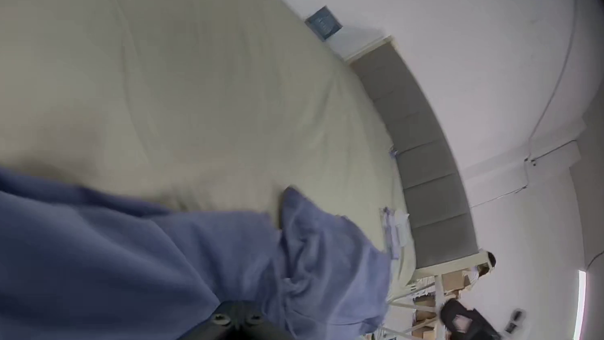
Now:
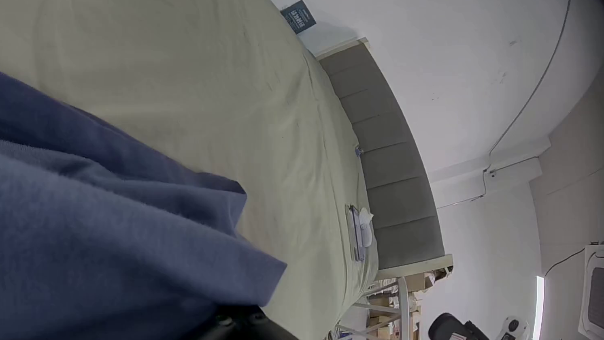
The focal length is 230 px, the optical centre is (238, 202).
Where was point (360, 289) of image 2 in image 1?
[395, 288]
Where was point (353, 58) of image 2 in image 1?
[382, 59]
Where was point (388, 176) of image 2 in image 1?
[422, 175]
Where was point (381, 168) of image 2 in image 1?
[416, 168]
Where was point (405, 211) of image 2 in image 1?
[440, 208]
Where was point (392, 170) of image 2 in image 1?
[426, 169]
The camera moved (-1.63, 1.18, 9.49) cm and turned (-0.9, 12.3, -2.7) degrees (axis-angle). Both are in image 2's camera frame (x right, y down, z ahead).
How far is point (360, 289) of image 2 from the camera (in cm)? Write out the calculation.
In image 1: (395, 288)
Lens distortion: too large to triangulate
Depth by eye ≈ 53.7 cm
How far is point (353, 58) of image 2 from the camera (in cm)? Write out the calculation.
In image 1: (382, 59)
Lens distortion: too large to triangulate
Depth by eye ≈ 96.3 cm
